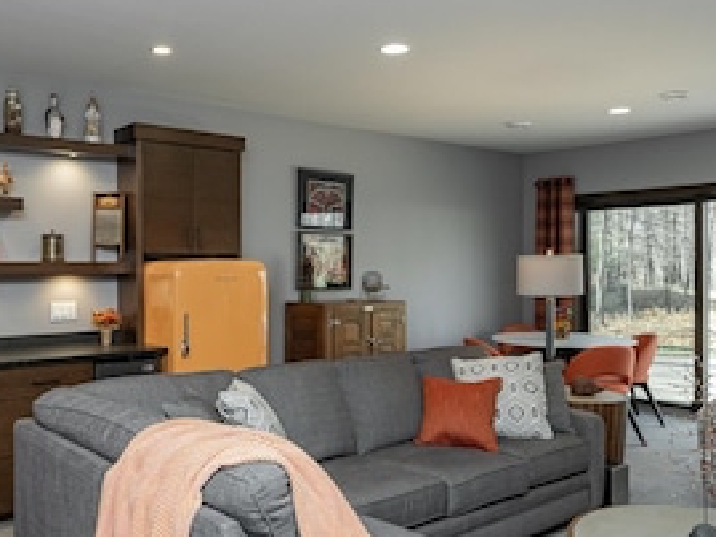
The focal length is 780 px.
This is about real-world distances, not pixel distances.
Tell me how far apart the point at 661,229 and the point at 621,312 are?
2.87 feet

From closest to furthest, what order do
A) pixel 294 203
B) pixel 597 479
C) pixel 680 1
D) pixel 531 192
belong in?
1. pixel 680 1
2. pixel 597 479
3. pixel 294 203
4. pixel 531 192

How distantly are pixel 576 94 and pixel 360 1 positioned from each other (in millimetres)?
2370

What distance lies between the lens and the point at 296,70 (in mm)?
4579

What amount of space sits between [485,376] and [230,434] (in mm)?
2210

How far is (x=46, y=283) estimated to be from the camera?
4718mm

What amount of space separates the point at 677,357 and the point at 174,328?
4760 mm

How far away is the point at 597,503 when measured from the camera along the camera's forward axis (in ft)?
13.7

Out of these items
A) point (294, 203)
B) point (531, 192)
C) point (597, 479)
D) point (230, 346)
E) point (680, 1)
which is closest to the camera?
point (680, 1)

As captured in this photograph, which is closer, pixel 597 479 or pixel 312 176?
pixel 597 479

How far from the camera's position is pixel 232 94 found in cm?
519

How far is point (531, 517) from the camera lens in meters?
3.69

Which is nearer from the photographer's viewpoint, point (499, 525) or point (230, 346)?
point (499, 525)

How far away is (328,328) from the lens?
5.86 metres

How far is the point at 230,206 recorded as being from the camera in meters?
5.28

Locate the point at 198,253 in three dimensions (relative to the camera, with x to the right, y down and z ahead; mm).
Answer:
(-1079, -98, 5106)

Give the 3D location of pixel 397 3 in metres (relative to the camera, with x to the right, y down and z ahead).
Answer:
(0.16, -1.17, 3.44)

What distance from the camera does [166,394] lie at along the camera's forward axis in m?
3.04

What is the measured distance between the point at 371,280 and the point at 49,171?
9.10 feet

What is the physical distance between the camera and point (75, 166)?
15.8 ft

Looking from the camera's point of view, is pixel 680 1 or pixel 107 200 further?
pixel 107 200

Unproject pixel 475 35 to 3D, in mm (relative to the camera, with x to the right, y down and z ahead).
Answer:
(571, -1165, 3939)

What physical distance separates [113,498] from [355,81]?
3.36 meters
